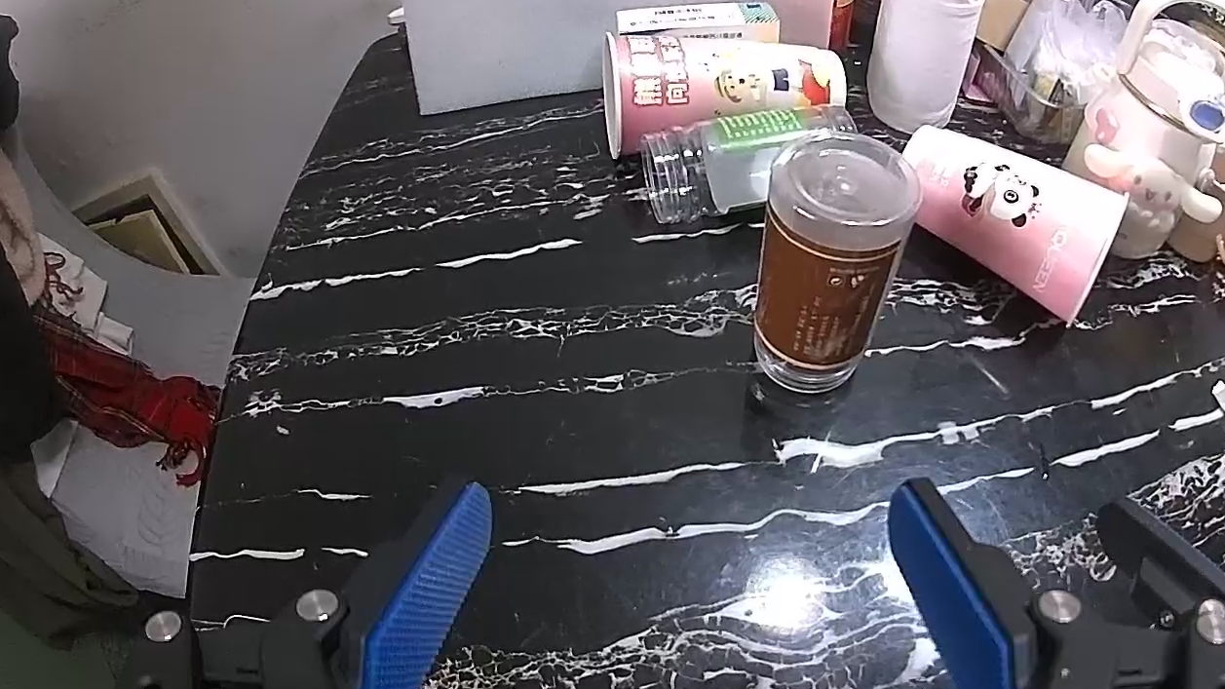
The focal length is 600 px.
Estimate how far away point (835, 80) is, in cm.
39.0
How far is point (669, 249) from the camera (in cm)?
36.1
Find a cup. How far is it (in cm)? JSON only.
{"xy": [1023, 217], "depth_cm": 29.0}
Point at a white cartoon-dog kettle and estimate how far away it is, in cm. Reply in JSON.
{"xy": [1153, 130], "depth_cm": 27.4}
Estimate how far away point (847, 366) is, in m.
0.281
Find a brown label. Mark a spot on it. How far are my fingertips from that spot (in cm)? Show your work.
Where the fingertips would meet: at (690, 468), depth ≈ 13.1 cm
Brown label: at (818, 301), depth ≈ 23.9 cm
Ahead = object depth - fingertip depth = 23.9 - 13.1 = 10.8 cm
Right of the fingertips ≈ 5.1 cm
Down from the fingertips ≈ -3.9 cm
Total distance = sqrt(ahead^2 + right^2 + down^2) = sqrt(10.8^2 + 5.1^2 + (-3.9)^2) = 12.6 cm
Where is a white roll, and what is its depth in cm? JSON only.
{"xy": [932, 7], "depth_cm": 35.4}
